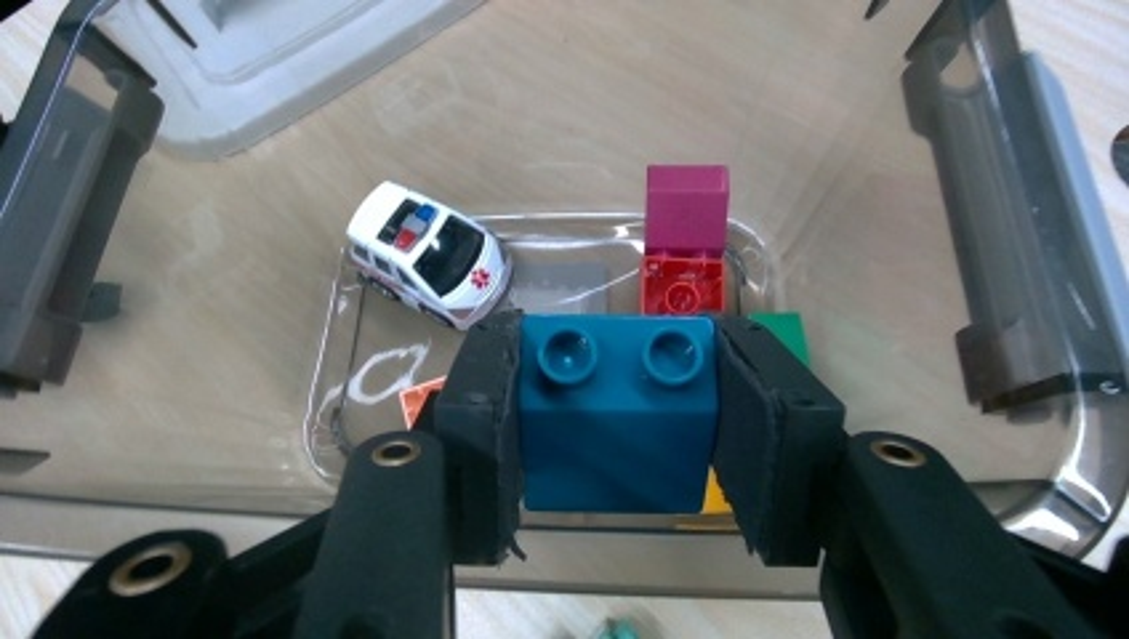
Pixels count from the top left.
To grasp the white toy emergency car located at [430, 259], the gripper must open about four centimetres.
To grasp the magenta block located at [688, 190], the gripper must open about three centimetres.
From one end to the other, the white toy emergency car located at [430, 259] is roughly seven centimetres.
